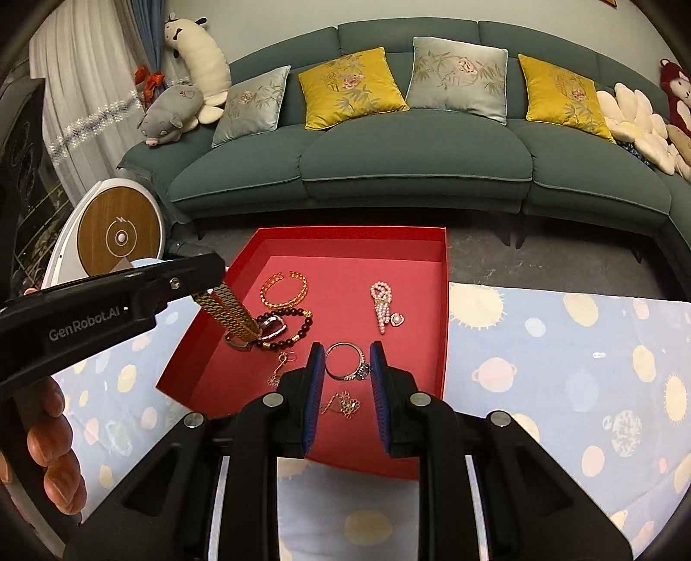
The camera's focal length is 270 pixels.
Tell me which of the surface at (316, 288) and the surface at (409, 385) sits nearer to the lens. The surface at (409, 385).
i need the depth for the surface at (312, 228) About 319 mm.
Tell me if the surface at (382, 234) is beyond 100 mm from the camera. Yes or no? Yes.
